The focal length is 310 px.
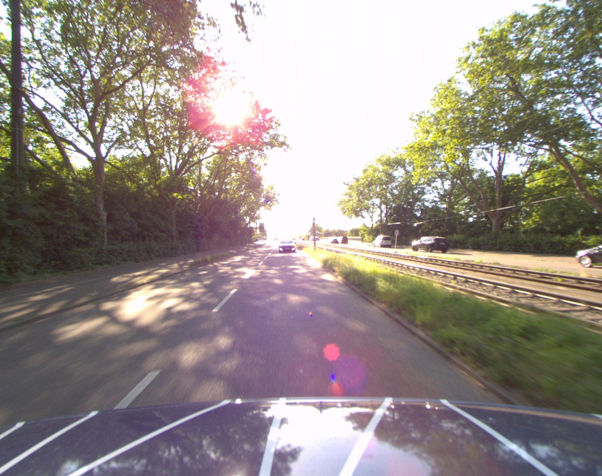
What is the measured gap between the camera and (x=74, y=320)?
6781 mm

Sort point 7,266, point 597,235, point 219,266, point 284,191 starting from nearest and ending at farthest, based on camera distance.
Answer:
point 7,266, point 219,266, point 597,235, point 284,191

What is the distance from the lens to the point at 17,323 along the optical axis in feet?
20.2

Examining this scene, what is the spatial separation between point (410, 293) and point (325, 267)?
864 centimetres

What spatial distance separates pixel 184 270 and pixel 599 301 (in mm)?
15807

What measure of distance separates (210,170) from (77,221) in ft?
86.4

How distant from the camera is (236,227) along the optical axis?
5522cm

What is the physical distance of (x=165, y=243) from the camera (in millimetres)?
24448

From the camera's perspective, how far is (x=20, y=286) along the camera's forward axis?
34.2ft

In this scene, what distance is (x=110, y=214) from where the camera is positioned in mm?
17461

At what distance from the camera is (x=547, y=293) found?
8.24 meters

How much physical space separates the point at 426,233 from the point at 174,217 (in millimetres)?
35669

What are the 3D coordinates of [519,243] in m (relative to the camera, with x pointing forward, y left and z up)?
(29.16, -19.34, -0.50)

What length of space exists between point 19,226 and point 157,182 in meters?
15.1

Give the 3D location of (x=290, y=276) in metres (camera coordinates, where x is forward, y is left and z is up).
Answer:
(13.42, 0.51, -1.64)

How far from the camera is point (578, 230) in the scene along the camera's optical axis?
24.6 m

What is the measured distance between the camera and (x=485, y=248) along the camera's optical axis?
33.7 metres

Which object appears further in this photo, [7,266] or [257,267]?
[257,267]

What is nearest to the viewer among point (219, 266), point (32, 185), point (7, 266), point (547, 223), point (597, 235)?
point (7, 266)

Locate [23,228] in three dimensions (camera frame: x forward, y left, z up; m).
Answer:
(11.33, 10.61, 0.38)

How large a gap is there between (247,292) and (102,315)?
3993 mm

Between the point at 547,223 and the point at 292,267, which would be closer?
the point at 292,267

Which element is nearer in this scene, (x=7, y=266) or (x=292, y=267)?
(x=7, y=266)
